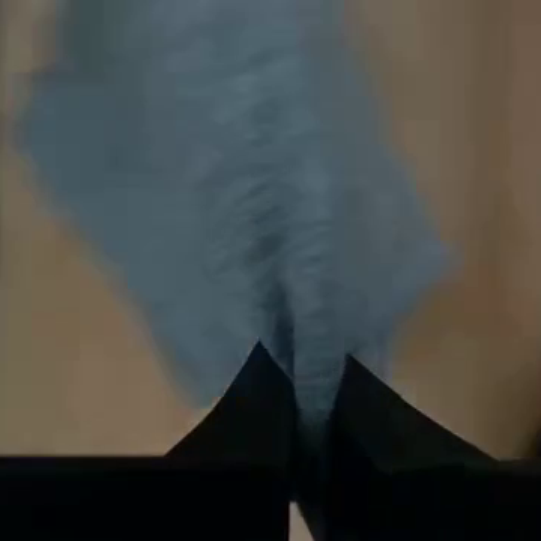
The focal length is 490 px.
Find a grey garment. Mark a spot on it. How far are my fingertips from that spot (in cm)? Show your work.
Where the fingertips would meet: at (296, 355), depth ≈ 10.9 cm
Grey garment: at (155, 164), depth ≈ 30.0 cm
Forward = object depth - fingertip depth = 30.0 - 10.9 = 19.1 cm
Right of the fingertips ≈ -6.8 cm
Down from the fingertips ≈ -8.5 cm
Total distance = √(forward² + right² + down²) = √(19.1² + (-6.8)² + (-8.5)²) = 22.0 cm
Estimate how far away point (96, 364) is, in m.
0.31
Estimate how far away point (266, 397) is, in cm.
7.5
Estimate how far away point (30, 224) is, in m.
0.34
